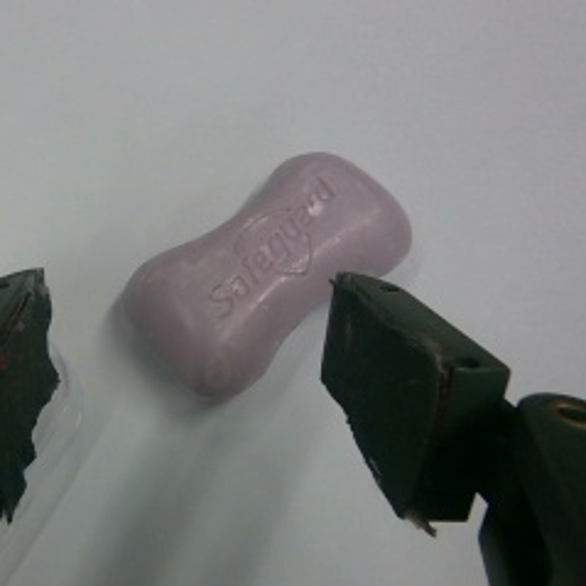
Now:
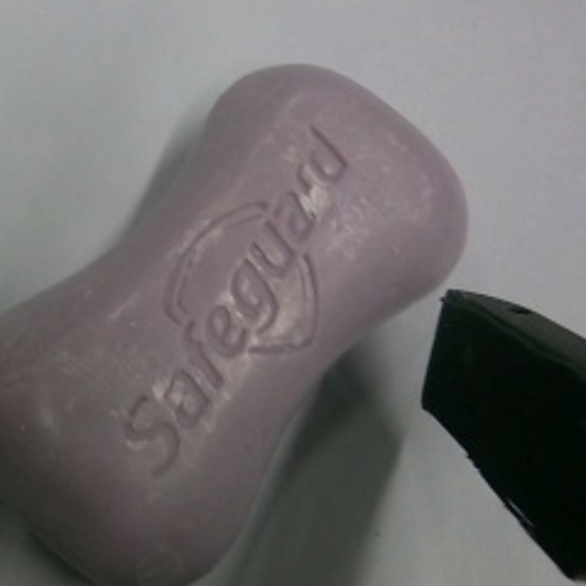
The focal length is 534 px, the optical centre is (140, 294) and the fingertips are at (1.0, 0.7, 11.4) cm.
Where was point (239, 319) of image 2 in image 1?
[269, 258]
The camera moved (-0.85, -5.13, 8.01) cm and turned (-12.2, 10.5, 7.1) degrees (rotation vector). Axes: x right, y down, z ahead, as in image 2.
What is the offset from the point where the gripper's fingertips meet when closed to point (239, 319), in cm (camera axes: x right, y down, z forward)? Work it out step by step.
Same point in image 1: (269, 258)
Lens distortion: small
Without the rotation = (269, 258) rotated by (12.2, -10.5, -7.1) degrees = (159, 133)
Disparity in y = 133 - 319 = -186 px
Pixels from centre = 133 - 294 = -161 px
Depth = (focal length × move down - pixels from centre × move ahead) / disparity = (534 × (-5.13) - (-161) × 8.01) / (-186) = (-2739.42 - (-1289.61)) / (-186) = -1449.81 / (-186) = 7.8 cm
Right of the camera = (x - centre x) × depth / focal length = (239 - 140) × 7.8 / 534 = 1.4 cm
Down from the camera = (y - centre y) × depth / focal length = (319 - 294) × 7.8 / 534 = 0.4 cm
Offset = (right, down, depth) - fingertips = (1.4, 0.4, 7.8) - (1.0, 0.7, 11.4) = (0.4, -0.3, -3.6) cm
Would the fingertips close on that exact spot? maybe
